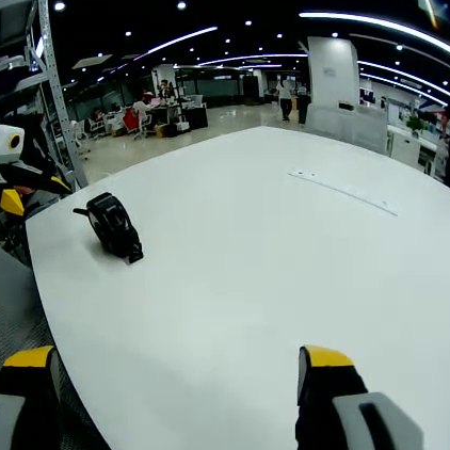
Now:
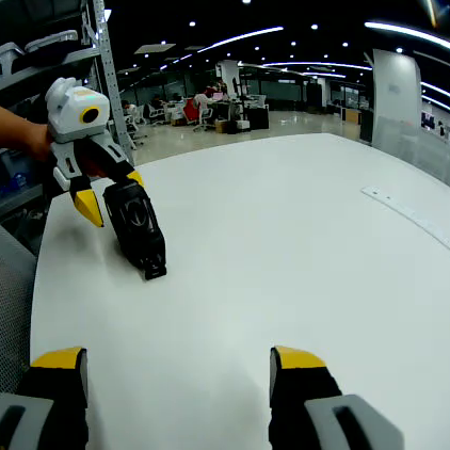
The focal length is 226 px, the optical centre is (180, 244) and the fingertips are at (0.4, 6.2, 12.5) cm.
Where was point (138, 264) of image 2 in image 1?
[120, 254]
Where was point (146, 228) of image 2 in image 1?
[124, 226]
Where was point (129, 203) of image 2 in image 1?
[109, 209]
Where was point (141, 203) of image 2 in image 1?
[118, 208]
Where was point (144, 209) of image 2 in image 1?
[121, 213]
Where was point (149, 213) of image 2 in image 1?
[125, 215]
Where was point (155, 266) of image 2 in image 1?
[135, 251]
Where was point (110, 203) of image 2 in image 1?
[94, 211]
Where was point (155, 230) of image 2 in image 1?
[129, 227]
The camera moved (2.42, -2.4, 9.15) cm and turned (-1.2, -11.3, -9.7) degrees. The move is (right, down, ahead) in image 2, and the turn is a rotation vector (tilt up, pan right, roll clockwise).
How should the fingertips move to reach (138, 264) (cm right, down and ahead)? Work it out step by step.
In image 1: (120, 254)
Lens distortion: small
With the camera's turn undone = (120, 254) rotated by (1.2, 11.3, 9.7) degrees = (165, 243)
Shift in x = 165 − 138 = 27 px
Pixels from centre = 165 − 180 = -15 px
Depth = (focal length × move right − pixels from centre × move ahead) / shift = (226 × 2.42 − (-15) × 9.15) / 27 = (546.92 − (-137.25)) / 27 = 684.17 / 27 = 25.3 cm
Right of the camera = (x − centre x) × depth / focal length = (138 − 180) × 25.3 / 226 = -4.7 cm
Down from the camera = (y − centre y) × depth / focal length = (264 − 244) × 25.3 / 226 = 2.2 cm
From the fingertips = (right, down, depth) − fingertips = (-4.7, 2.2, 25.3) − (0.4, 6.2, 12.5) = (-5.1, -4.0, 12.8) cm
If I closed now, would that point be between the fingertips? no
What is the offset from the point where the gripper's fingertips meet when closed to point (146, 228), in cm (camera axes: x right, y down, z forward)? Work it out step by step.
In image 1: (124, 226)
Lens distortion: small
With the camera's turn undone = (124, 226) rotated by (1.2, 11.3, 9.7) degrees = (173, 217)
Shift in x = 173 − 146 = 27 px
Pixels from centre = 173 − 180 = -7 px
Depth = (focal length × move right − pixels from centre × move ahead) / shift = (226 × 2.42 − (-7) × 9.15) / 27 = (546.92 − (-64.05)) / 27 = 610.97 / 27 = 22.6 cm
Right of the camera = (x − centre x) × depth / focal length = (146 − 180) × 22.6 / 226 = -3.4 cm
Down from the camera = (y − centre y) × depth / focal length = (228 − 244) × 22.6 / 226 = -1.6 cm
From the fingertips = (right, down, depth) − fingertips = (-3.4, -1.6, 22.6) − (0.4, 6.2, 12.5) = (-3.8, -7.8, 10.1) cm
If I closed now, would that point be between the fingertips? no
